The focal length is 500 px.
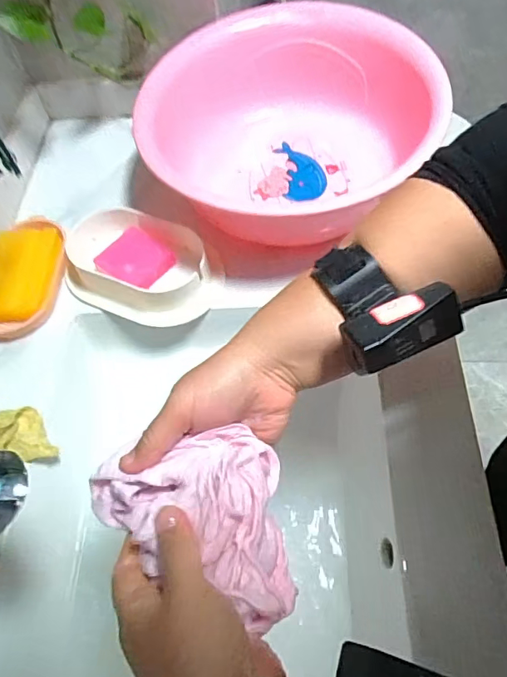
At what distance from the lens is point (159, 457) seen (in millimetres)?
327

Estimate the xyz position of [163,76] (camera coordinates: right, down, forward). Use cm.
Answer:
(-10.3, -29.7, 56.8)

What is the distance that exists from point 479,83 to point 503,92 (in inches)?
2.99

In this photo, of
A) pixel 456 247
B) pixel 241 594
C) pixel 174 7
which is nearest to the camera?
pixel 241 594

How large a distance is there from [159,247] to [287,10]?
1.059 feet

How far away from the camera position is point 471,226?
0.31 m

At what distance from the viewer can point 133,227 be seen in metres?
0.55

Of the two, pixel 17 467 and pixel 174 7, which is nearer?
pixel 17 467

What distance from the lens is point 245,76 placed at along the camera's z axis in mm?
614

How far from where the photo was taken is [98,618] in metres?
0.48

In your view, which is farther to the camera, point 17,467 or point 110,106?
point 110,106

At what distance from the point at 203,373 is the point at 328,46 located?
1.588 ft

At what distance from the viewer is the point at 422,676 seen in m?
0.20

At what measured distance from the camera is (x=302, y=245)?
1.764ft

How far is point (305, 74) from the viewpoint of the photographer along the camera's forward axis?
62.6 cm

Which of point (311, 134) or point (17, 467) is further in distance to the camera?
point (311, 134)

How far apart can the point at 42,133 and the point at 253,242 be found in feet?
1.12

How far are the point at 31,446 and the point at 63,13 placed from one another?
495mm

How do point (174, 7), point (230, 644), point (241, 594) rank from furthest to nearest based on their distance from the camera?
point (174, 7) → point (241, 594) → point (230, 644)

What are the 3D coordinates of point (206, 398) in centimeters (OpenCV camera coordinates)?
(-3.1, 3.9, 32.6)

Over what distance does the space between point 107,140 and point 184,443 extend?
1.629ft

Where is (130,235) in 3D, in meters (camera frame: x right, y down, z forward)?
(-0.136, -0.113, 0.551)

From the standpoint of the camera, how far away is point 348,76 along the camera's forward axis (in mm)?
627
